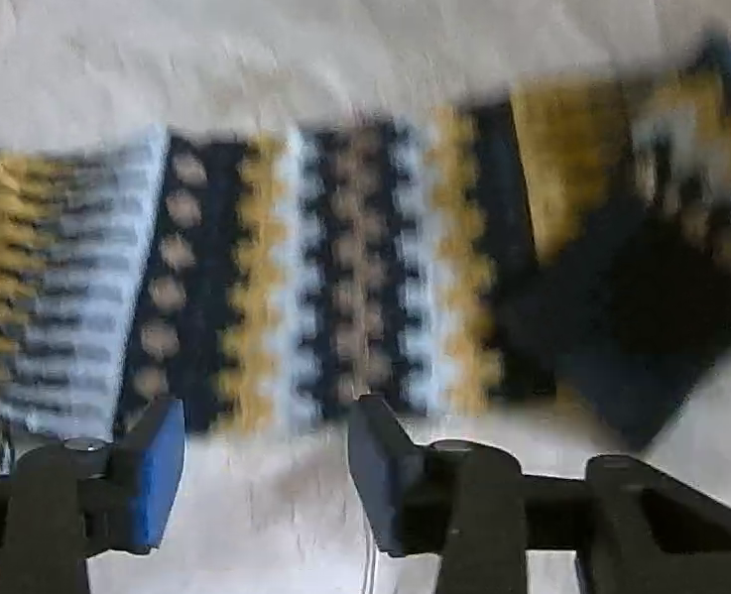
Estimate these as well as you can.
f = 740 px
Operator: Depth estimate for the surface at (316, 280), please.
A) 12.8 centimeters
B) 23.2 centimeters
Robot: B) 23.2 centimeters
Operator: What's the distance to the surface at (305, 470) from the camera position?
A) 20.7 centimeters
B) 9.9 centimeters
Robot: A) 20.7 centimeters
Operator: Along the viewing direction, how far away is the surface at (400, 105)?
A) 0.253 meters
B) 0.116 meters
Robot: A) 0.253 meters
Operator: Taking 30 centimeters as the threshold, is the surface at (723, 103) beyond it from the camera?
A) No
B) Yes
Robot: A) No
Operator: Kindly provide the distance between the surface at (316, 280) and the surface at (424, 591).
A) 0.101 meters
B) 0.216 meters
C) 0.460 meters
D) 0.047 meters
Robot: A) 0.101 meters
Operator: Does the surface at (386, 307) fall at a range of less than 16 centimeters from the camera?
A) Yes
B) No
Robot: B) No
